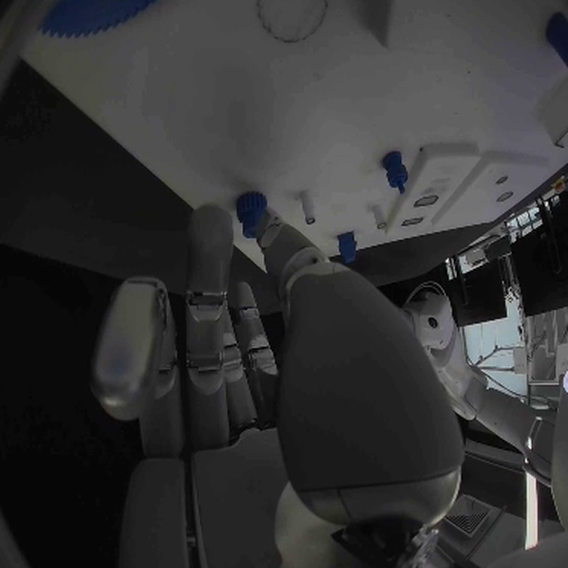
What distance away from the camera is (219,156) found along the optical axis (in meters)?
0.100

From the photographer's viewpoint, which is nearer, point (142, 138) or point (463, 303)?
point (142, 138)

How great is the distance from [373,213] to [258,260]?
0.423 feet

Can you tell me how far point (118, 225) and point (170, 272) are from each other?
0.333 feet

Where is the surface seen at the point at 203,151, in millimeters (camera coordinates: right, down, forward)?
(-41, -55, 95)

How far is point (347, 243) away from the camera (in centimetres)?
21.3

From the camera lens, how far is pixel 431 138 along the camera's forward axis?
0.330 feet

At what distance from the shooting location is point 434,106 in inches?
3.07

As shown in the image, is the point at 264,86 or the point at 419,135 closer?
the point at 264,86

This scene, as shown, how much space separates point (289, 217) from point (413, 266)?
1.381 ft

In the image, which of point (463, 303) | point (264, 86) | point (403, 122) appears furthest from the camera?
point (463, 303)

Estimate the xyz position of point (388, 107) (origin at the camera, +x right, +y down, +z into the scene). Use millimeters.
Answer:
(52, -74, 84)

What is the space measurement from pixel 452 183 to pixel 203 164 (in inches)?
7.61

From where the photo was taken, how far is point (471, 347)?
2058 mm

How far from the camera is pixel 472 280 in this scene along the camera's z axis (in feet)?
3.516

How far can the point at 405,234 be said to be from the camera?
23.7cm

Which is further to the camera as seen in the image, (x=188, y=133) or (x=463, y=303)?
(x=463, y=303)

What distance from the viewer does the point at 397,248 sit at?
0.303 meters

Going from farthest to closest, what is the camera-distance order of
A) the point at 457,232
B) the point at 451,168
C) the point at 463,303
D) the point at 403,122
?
the point at 463,303, the point at 457,232, the point at 451,168, the point at 403,122

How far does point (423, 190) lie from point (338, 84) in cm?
11.4

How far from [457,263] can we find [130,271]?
1.745 m

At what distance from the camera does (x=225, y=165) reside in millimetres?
107

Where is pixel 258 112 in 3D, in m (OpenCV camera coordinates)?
(-0.012, -0.063, 0.082)
